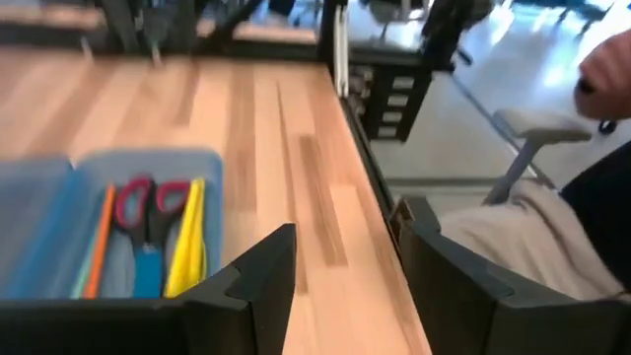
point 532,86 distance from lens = 119.7 in.
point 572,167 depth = 81.4 in.
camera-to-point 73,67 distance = 20.0 in.
